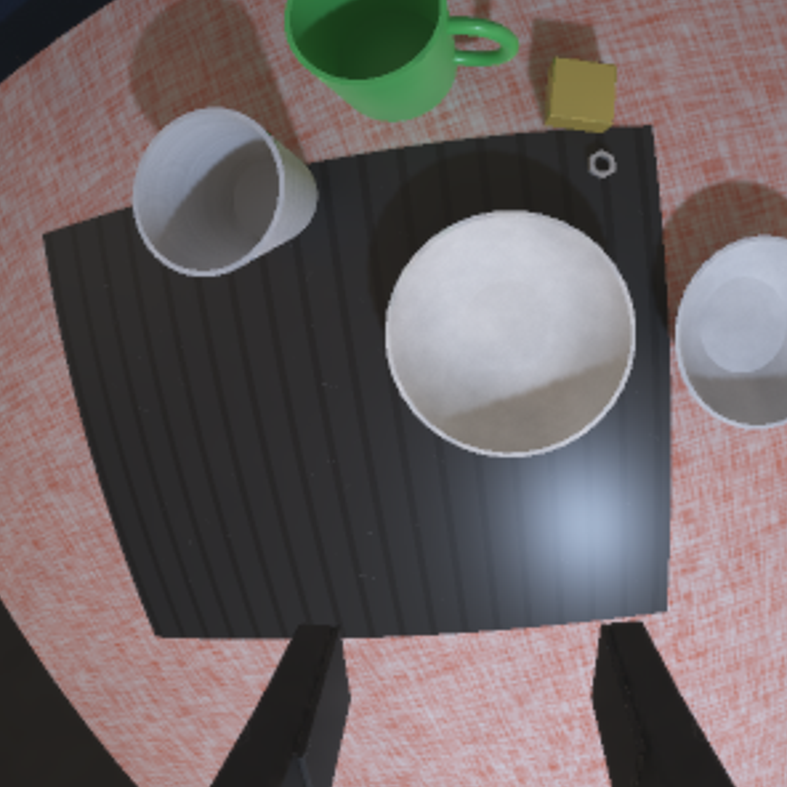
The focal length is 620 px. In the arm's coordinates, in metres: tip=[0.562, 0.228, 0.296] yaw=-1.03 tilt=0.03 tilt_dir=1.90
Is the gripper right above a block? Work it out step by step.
Block: at (580, 94)
Spot straight below the gripper: (482, 354)
Offset right in the image ≈ 0.059 m
Offset up in the image ≈ 0.163 m
Image right, in the arm's axes = (cos(yaw), sin(yaw)) = (cos(-1.03), sin(-1.03)) = (0.515, -0.857)
Image up, in the arm's axes = (-sin(yaw), cos(yaw)) = (0.857, 0.515)
Move = offset right · image right + offset up · image up = 0.059 · (0.515, -0.857) + 0.163 · (0.857, 0.515) = (0.170, 0.033) m
Goal = tip + move = (0.562, 0.228) + (0.170, 0.033) = (0.732, 0.261) m
Length of the move = √(0.170² + 0.033²) = 0.173 m
Lined up (within 0.02 m)? 0.173 ≥ 0.02, so no
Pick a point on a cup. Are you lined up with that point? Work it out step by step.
Cup: at (219, 192)
Spot straight below the gripper: (482, 354)
Offset right in the image ≈ -0.166 m
Offset up in the image ≈ 0.115 m
Image right, in the arm's axes = (cos(yaw), sin(yaw)) = (cos(-1.03), sin(-1.03)) = (0.515, -0.857)
Image up, in the arm's axes = (-sin(yaw), cos(yaw)) = (0.857, 0.515)
Move = offset right · image right + offset up · image up = -0.166 · (0.515, -0.857) + 0.115 · (0.857, 0.515) = (0.013, 0.201) m
Goal = tip + move = (0.562, 0.228) + (0.013, 0.201) = (0.575, 0.429) m
Length of the move = √(0.013² + 0.201²) = 0.201 m
Lined up (within 0.02 m)? 0.201 ≥ 0.02, so no
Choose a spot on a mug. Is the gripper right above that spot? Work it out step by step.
Mug: at (381, 30)
Spot straight below the gripper: (482, 354)
Offset right in the image ≈ -0.062 m
Offset up in the image ≈ 0.218 m
Image right, in the arm's axes = (cos(yaw), sin(yaw)) = (cos(-1.03), sin(-1.03)) = (0.515, -0.857)
Image up, in the arm's axes = (-sin(yaw), cos(yaw)) = (0.857, 0.515)
Move = offset right · image right + offset up · image up = -0.062 · (0.515, -0.857) + 0.218 · (0.857, 0.515) = (0.155, 0.165) m
Goal = tip + move = (0.562, 0.228) + (0.155, 0.165) = (0.717, 0.393) m
Length of the move = √(0.155² + 0.165²) = 0.226 m
Lined up (within 0.02 m)? 0.226 ≥ 0.02, so no
